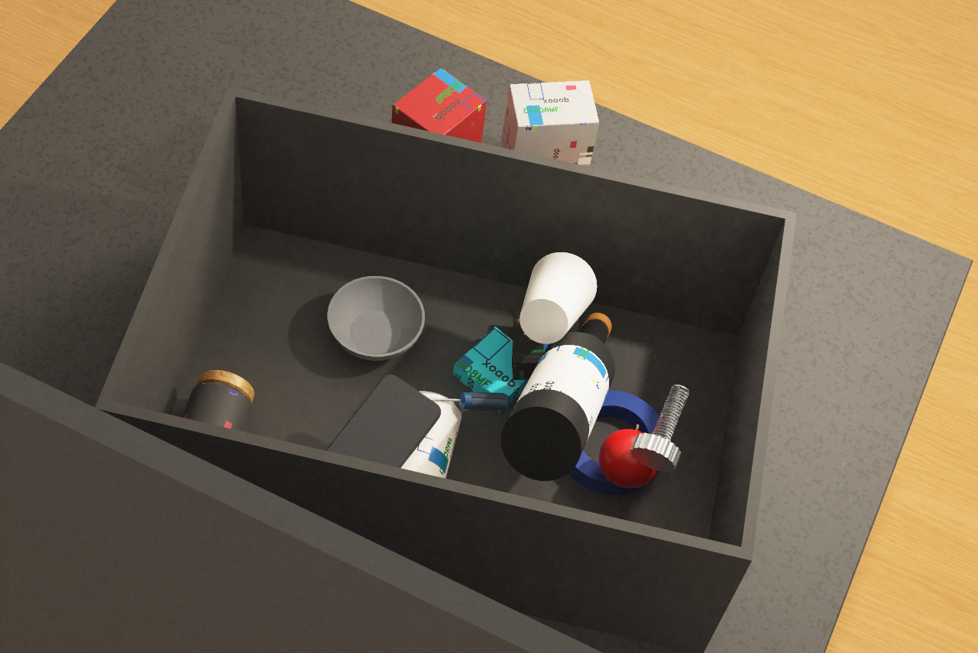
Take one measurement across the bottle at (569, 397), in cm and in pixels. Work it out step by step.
Real size ≈ 7.4 cm
Opposite edges: (529, 378), (598, 412)
Apparent size = √((598 − 529)² + (412 − 378)²) = 77 px
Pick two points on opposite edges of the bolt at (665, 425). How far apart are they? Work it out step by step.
Real size ≈ 9.0 cm
Opposite edges: (649, 467), (682, 385)
Apparent size = √((682 − 649)² + (467 − 385)²) = 88 px
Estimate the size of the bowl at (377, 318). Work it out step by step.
Real size ≈ 10.5 cm
Opposite edges: (328, 318), (424, 318)
Apparent size = 424 − 328 = 96 px
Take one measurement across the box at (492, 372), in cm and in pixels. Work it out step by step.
Real size ≈ 5.9 cm
Opposite edges: (474, 391), (511, 354)
Apparent size = √((511 − 474)² + (391 − 354)²) = 52 px
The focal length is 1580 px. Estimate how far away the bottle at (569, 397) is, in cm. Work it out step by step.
Distance from the camera = focal length × real size / apparent size = 1580 × 7.4 / 77 = 151.8 cm
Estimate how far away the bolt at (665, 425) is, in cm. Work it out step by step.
Distance from the camera = focal length × real size / apparent size = 1580 × 9.0 / 88 = 161.6 cm
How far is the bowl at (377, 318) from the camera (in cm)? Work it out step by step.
Distance from the camera = focal length × real size / apparent size = 1580 × 10.5 / 96 = 172.8 cm
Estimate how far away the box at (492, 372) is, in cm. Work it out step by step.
Distance from the camera = focal length × real size / apparent size = 1580 × 5.9 / 52 = 179.3 cm
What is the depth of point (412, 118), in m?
1.655
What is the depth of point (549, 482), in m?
1.660
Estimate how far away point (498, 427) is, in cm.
169.2
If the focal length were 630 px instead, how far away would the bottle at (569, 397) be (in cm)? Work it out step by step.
Distance from the camera = focal length × real size / apparent size = 630 × 7.4 / 77 = 60.5 cm
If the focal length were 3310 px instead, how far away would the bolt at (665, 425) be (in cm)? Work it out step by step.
Distance from the camera = focal length × real size / apparent size = 3310 × 9.0 / 88 = 338.5 cm
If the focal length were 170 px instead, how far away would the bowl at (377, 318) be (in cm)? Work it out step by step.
Distance from the camera = focal length × real size / apparent size = 170 × 10.5 / 96 = 18.6 cm
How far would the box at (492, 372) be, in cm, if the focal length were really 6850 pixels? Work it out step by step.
Distance from the camera = focal length × real size / apparent size = 6850 × 5.9 / 52 = 777.2 cm
